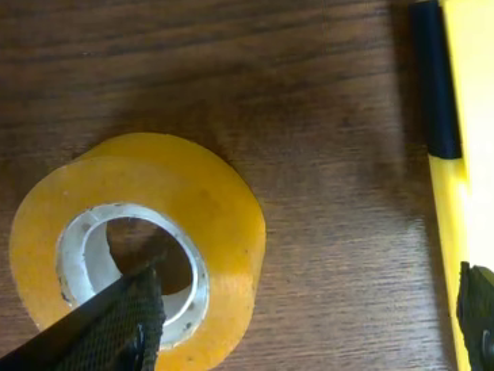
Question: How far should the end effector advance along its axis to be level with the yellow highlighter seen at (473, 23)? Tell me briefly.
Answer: 12 mm in the pointing direction.

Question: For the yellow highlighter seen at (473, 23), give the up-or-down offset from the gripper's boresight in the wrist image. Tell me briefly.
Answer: Should be 54 mm up.

